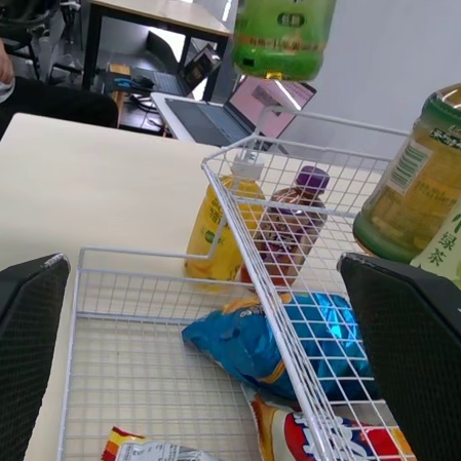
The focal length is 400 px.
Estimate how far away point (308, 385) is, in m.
0.155
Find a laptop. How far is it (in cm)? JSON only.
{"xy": [212, 124], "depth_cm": 122.4}
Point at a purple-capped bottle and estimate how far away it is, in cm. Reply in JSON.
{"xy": [287, 232], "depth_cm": 40.3}
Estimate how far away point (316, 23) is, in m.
0.233
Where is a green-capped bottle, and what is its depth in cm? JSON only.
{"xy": [284, 15], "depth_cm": 23.0}
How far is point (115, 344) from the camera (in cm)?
34.5
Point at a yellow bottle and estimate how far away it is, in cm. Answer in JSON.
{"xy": [226, 262], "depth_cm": 40.9}
